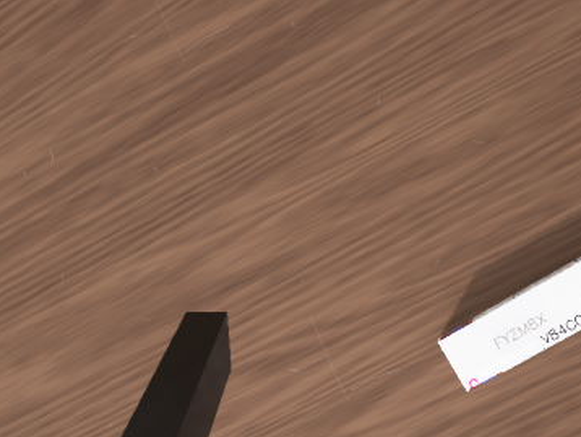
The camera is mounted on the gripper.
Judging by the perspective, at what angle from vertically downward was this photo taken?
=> About 17 deg.
